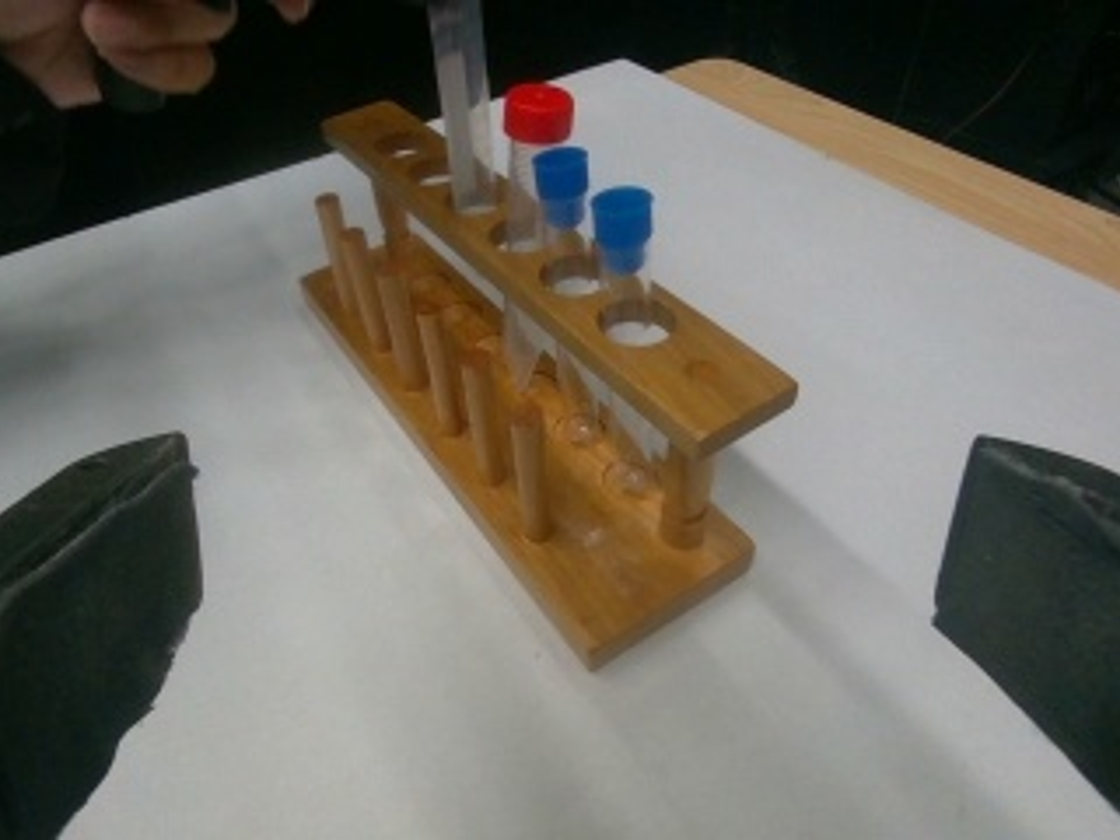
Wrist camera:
true width of the red cap at column 537, row 103	0.020 m
range to the wooden rack at column 621, row 554	0.249 m
the wooden rack at column 621, row 554–the red cap at column 537, row 103 distance	0.142 m
